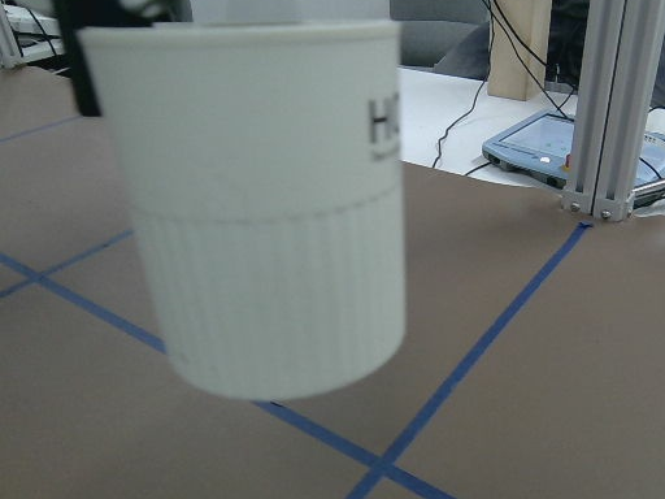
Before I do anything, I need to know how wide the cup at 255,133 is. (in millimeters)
73 mm
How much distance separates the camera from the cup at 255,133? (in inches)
5.4 in
